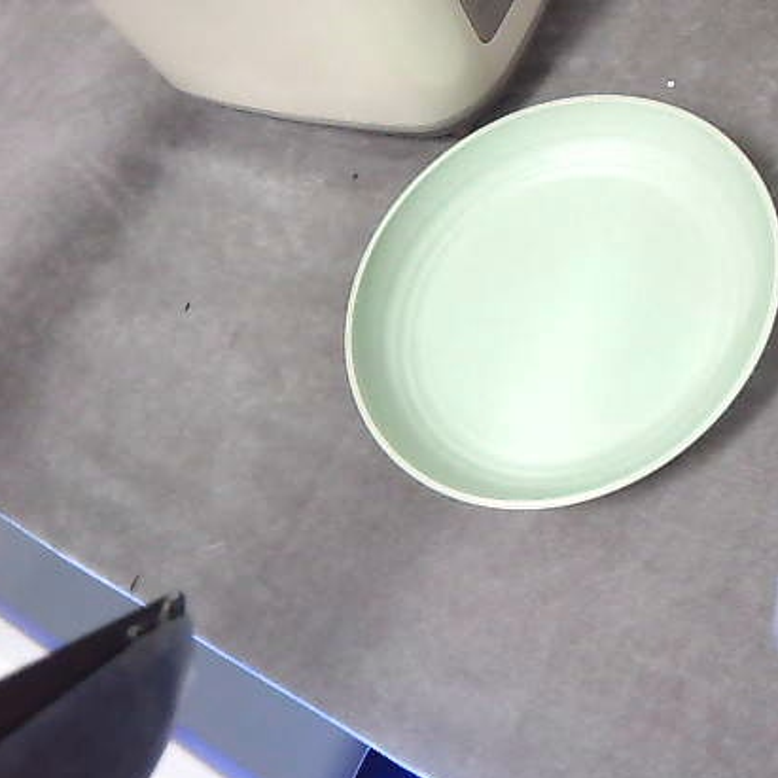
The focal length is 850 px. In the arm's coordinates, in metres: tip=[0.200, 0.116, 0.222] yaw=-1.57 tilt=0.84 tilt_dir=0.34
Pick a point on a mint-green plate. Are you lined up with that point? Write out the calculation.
Mint-green plate: at (568, 284)
Going straight down, the gripper lands at: (683, 739)
Offset right in the image ≈ -0.034 m
Offset up in the image ≈ 0.196 m
Image right, in the arm's axes = (cos(yaw), sin(yaw)) = (cos(-1.57), sin(-1.57)) = (0.001, -1.000)
Image up, in the arm's axes = (-sin(yaw), cos(yaw)) = (1.000, 0.001)
Move = offset right × image right + offset up × image up = -0.034 × (0.001, -1.000) + 0.196 × (1.000, 0.001) = (0.196, 0.034) m
Target = tip + move = (0.200, 0.116) + (0.196, 0.034) = (0.396, 0.150) m
Distance to move = √(0.196² + 0.034²) = 0.199 m
Lined up (within 0.02 m)? 0.199 ≥ 0.02, so no
